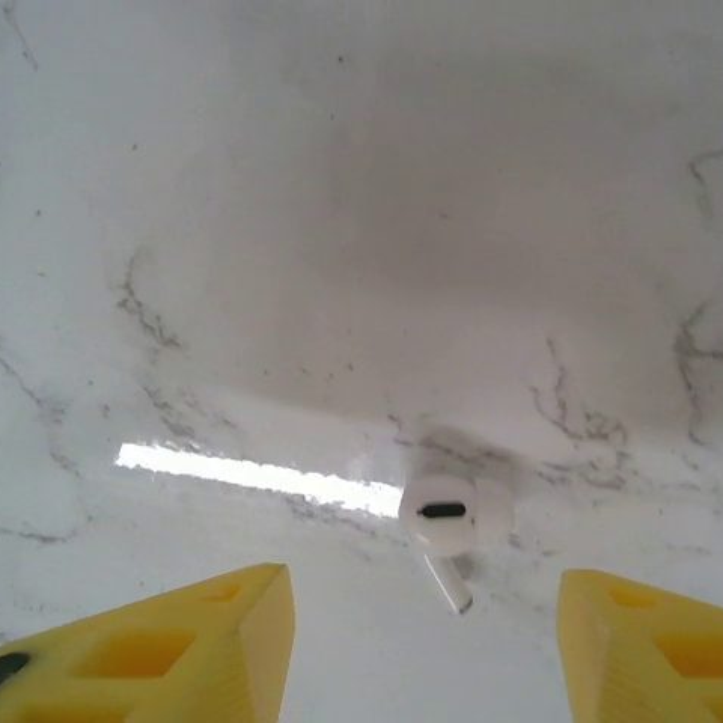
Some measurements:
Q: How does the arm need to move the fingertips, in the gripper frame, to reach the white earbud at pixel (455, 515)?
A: right by 5 mm / up by 0 mm / forward by 18 mm
